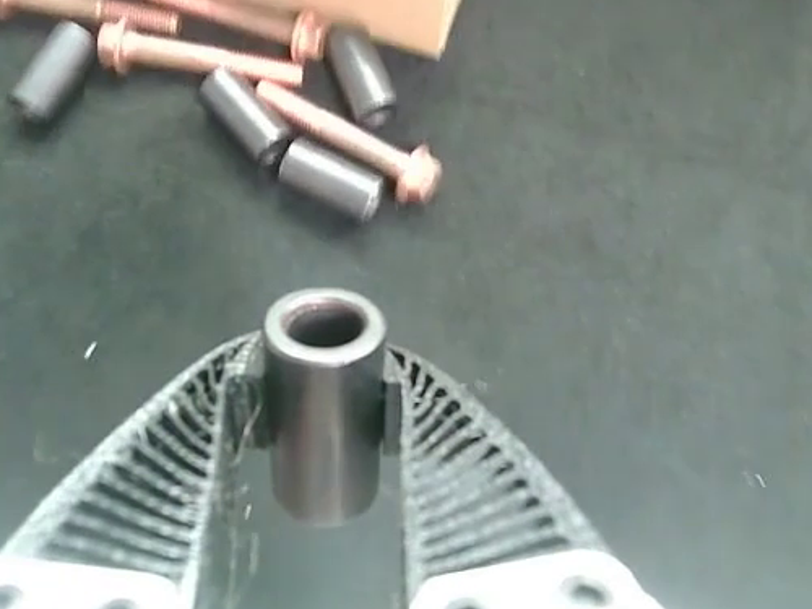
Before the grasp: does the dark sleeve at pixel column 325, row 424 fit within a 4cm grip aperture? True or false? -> True.
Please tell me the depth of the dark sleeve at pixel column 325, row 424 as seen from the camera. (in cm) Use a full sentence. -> The distance between the lens and the dark sleeve at pixel column 325, row 424 is 11.2cm.
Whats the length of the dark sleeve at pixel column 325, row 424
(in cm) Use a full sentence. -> The object referred to as the dark sleeve at pixel column 325, row 424 is roughly 4.0cm long.
